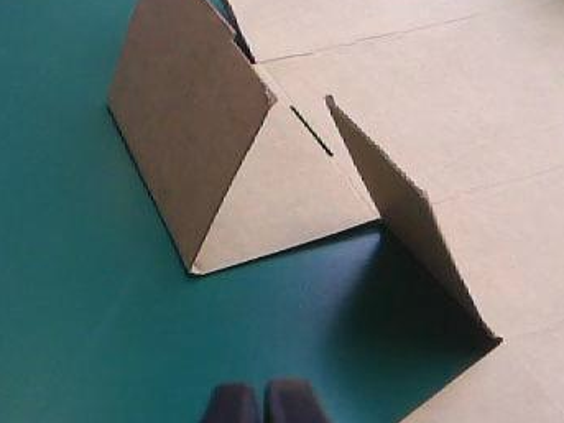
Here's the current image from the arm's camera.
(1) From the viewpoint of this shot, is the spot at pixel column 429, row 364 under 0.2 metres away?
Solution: No
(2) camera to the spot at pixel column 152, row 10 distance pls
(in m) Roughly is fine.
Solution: 0.47 metres
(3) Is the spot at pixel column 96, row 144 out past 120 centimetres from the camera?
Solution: No
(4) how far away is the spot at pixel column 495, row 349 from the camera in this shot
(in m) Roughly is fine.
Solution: 0.36 metres
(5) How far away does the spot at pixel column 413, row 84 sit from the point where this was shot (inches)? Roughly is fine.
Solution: 21 inches
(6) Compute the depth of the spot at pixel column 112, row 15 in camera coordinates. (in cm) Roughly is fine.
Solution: 62 centimetres
